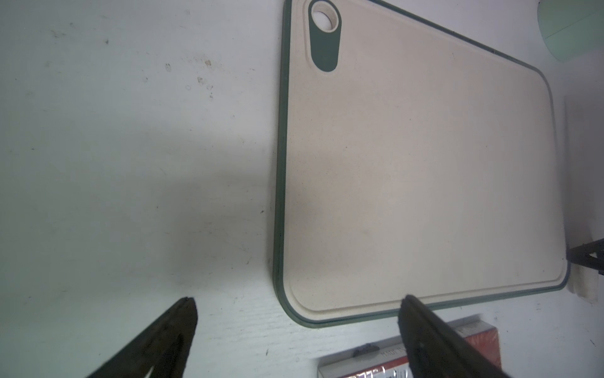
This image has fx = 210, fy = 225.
> Can you tell me the distance from the gripper's fingers to the cutting board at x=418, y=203?
1) 7.6 cm
2) 16.6 cm
3) 3.5 cm
2
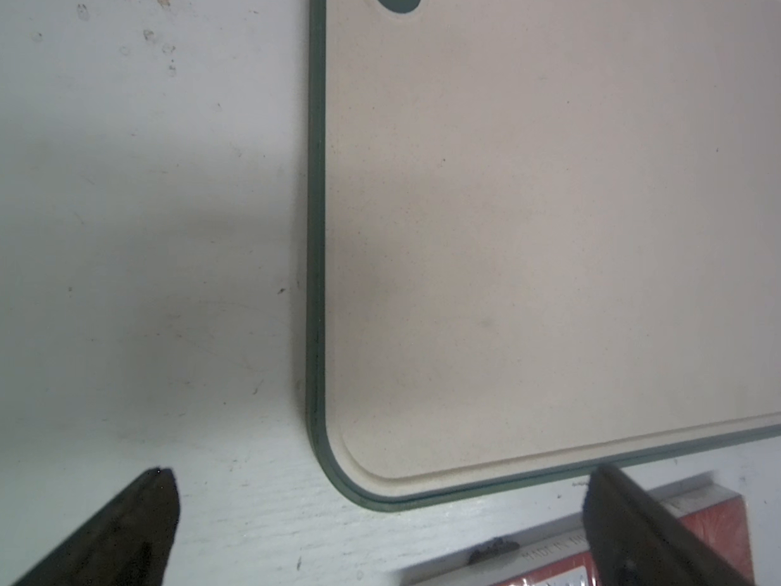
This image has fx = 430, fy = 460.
> Can you tell me the distance from the gripper's fingers to the cutting board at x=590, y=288?
1) 16.2 cm
2) 40.0 cm
3) 62.9 cm
4) 25.4 cm
1
